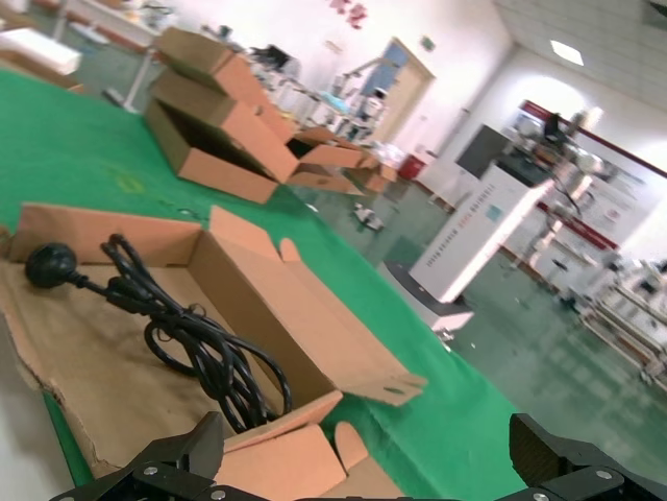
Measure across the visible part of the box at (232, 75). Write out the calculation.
True size ≈ 5.8 cm
Edges: (221, 92), (243, 59)
Size in the image = √((243 - 221)² + (92 - 59)²) = 40 px
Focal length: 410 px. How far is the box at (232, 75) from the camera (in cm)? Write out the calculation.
Depth = focal length × true size / size in the image = 410 × 5.8 / 40 = 59.5 cm
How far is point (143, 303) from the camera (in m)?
0.315
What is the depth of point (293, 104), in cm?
551.1
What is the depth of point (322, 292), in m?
0.617
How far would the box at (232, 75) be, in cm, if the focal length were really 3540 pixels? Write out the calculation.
Depth = focal length × true size / size in the image = 3540 × 5.8 / 40 = 513.3 cm
